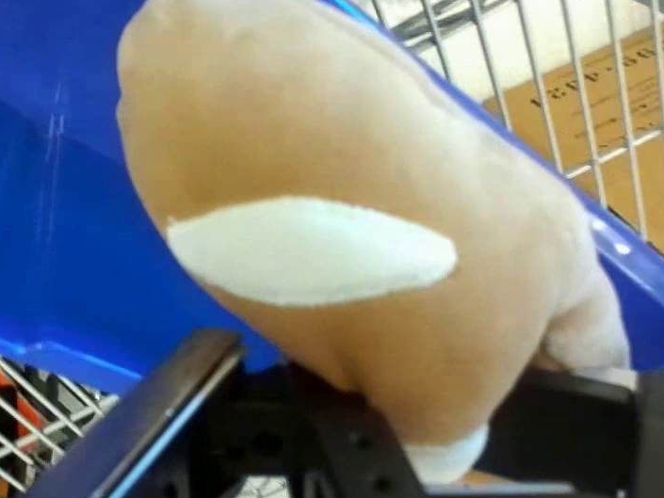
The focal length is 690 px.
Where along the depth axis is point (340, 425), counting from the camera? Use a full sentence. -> Point (340, 425) appears at a camera distance of 10.3 cm.
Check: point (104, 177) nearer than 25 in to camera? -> Yes.
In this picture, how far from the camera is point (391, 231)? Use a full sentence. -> In camera coordinates, point (391, 231) has a depth of 11.1 cm.
